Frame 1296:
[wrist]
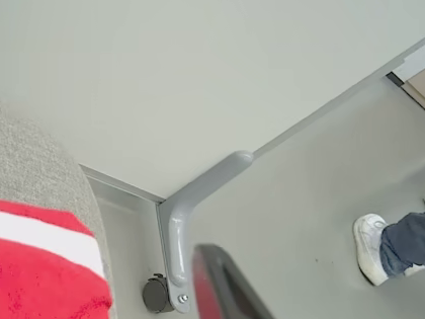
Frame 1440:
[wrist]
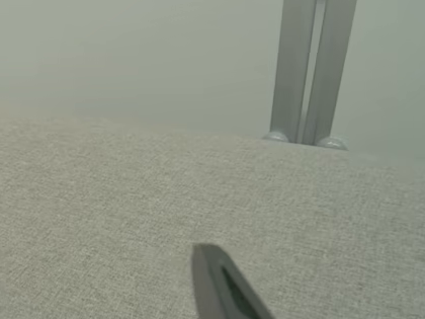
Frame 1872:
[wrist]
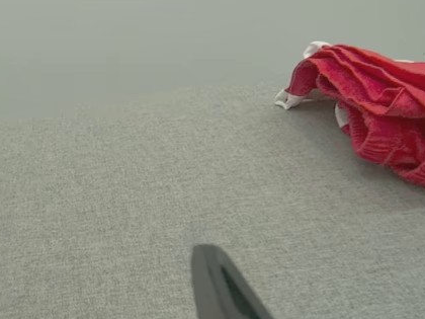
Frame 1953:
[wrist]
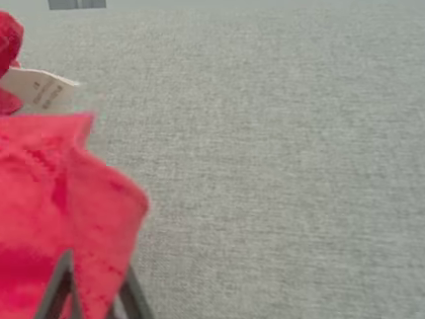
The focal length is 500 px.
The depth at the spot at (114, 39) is 29.5 centimetres.
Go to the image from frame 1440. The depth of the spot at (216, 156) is 38.6 centimetres.
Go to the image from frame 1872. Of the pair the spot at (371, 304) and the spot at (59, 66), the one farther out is the spot at (59, 66).
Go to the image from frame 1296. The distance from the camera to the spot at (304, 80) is 70.7 centimetres.
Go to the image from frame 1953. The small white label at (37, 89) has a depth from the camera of 21.9 centimetres.
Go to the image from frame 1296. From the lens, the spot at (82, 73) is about 60.9 centimetres away.
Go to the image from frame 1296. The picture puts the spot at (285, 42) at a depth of 65.1 centimetres.
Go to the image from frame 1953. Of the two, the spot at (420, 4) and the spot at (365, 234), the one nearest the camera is the spot at (365, 234).
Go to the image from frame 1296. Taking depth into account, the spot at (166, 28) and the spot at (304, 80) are 20.7 centimetres apart.
